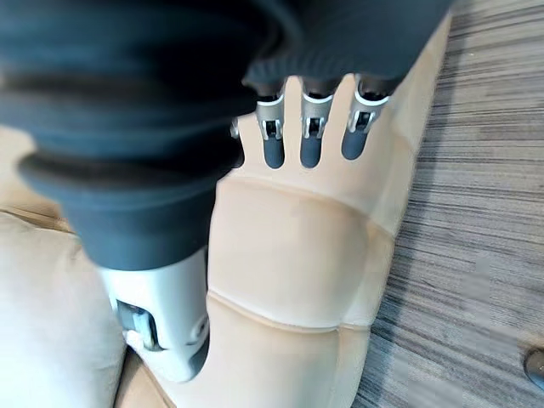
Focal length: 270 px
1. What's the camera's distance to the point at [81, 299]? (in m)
0.484
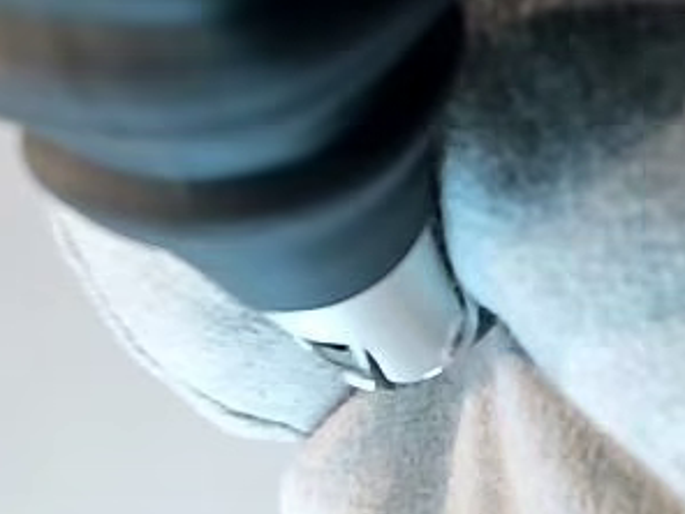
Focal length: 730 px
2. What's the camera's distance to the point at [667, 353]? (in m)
0.080
